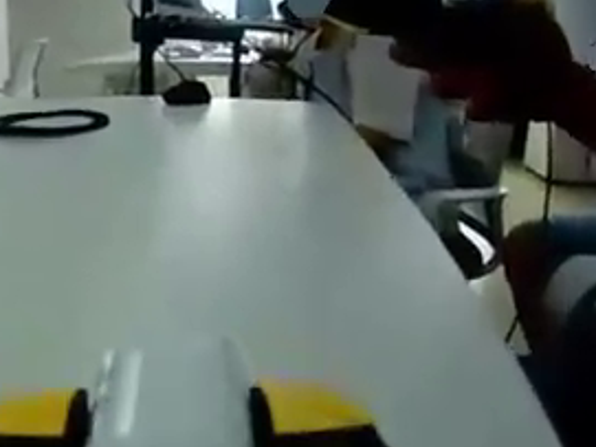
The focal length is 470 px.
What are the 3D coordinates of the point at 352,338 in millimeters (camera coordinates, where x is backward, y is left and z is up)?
(-185, -24, -45)

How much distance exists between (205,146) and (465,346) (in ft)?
1.158

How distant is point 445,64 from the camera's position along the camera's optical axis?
1.097ft

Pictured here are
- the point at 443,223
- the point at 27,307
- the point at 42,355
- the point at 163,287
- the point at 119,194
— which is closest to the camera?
the point at 42,355

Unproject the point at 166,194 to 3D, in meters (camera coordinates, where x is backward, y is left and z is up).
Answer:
(-0.320, 0.092, 0.020)

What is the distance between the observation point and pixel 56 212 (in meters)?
0.271

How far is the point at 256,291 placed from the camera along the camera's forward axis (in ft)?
0.695

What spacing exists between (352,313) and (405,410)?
0.061 metres

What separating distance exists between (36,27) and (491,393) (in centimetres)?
591.4

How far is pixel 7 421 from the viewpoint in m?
0.077

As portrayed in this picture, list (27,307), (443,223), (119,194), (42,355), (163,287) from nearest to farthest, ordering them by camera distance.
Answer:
(42,355) < (27,307) < (163,287) < (119,194) < (443,223)

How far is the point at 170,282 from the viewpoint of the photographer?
21.1cm

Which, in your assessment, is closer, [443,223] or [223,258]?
[223,258]

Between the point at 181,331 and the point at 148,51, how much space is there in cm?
99.1

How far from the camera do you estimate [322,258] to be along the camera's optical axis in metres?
0.251

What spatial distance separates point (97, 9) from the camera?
4.590 m

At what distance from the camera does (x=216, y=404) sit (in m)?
0.093

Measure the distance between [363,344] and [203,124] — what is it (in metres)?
0.453

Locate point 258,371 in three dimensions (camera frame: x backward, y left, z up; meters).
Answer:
(-0.161, 0.012, -0.052)

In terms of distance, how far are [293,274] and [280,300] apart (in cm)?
2.6

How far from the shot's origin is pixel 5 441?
71mm

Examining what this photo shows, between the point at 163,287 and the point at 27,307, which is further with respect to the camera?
the point at 163,287
